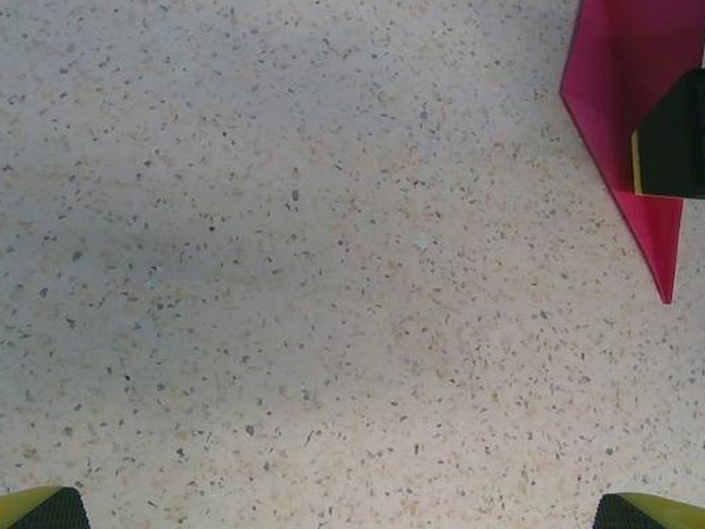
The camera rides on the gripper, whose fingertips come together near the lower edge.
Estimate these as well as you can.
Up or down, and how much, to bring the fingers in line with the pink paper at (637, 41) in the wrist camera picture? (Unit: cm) up by 7.8
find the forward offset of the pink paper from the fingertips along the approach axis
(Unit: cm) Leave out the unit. 28.6
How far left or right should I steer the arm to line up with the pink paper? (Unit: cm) right by 17.3
